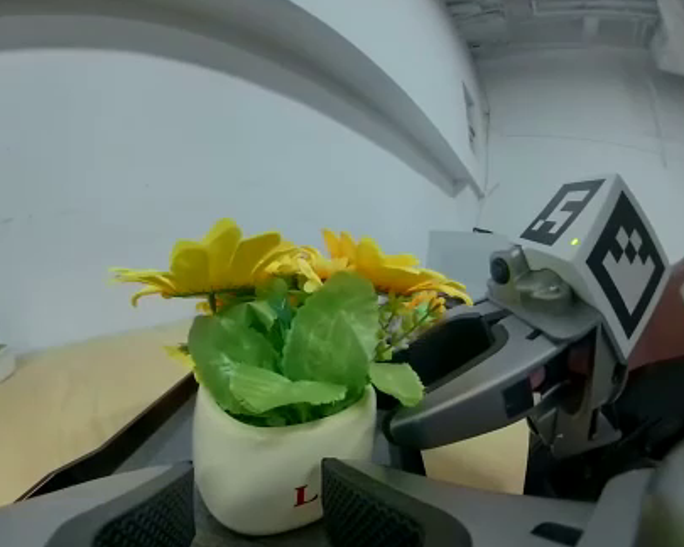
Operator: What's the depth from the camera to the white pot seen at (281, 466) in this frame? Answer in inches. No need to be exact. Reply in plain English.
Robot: The white pot seen at (281, 466) lies at roughly 3in from the camera.
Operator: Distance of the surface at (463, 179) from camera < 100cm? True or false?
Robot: False
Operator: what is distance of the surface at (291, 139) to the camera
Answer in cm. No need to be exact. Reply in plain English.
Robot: From the lens, the surface at (291, 139) is about 71cm away.
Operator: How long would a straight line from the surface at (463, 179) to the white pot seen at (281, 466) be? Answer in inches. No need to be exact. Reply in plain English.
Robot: The surface at (463, 179) and the white pot seen at (281, 466) are 94in apart.
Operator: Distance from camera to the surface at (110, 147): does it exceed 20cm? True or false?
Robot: True
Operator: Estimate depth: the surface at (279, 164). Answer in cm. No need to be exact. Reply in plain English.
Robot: Measured from the camera, the surface at (279, 164) is 68cm away.
